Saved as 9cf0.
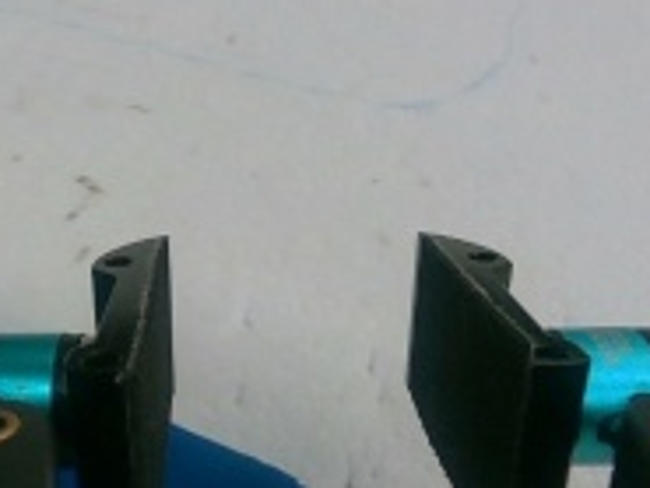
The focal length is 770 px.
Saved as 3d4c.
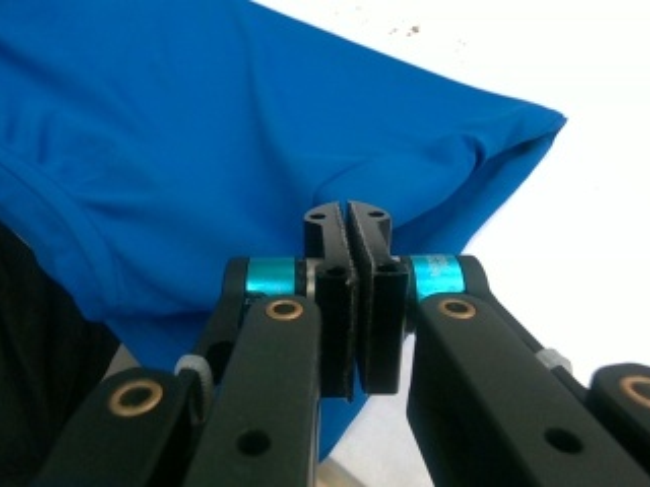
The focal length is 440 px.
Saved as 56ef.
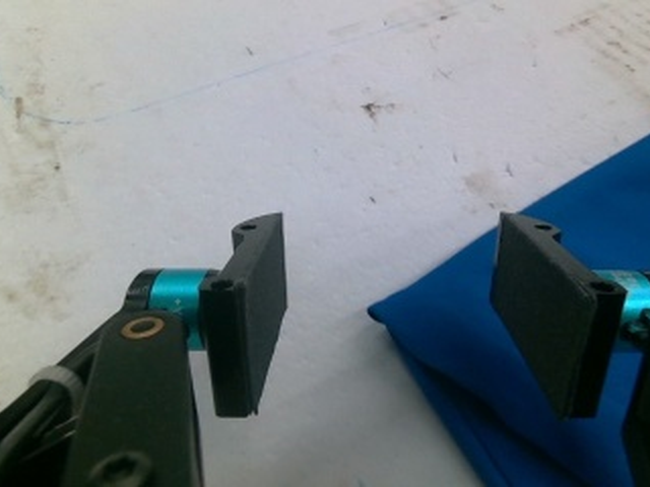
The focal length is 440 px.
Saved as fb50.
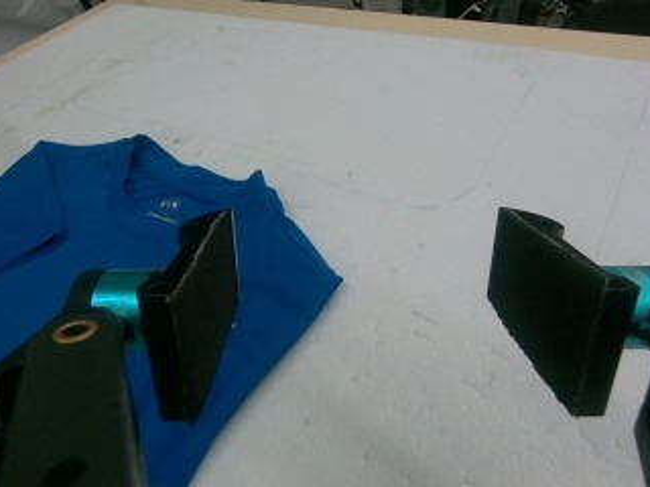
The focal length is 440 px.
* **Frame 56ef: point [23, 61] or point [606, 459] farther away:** point [23, 61]
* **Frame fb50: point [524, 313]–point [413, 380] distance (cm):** 10.8
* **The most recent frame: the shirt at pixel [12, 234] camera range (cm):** 29.9
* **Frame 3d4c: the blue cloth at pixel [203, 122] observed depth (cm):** 22.5
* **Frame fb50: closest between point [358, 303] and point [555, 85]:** point [358, 303]
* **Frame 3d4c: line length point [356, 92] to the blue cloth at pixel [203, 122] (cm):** 8.6
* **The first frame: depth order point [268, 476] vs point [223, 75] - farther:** point [223, 75]
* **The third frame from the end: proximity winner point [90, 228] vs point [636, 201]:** point [90, 228]
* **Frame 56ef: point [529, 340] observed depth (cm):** 8.7
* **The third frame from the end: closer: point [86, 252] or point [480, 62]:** point [86, 252]
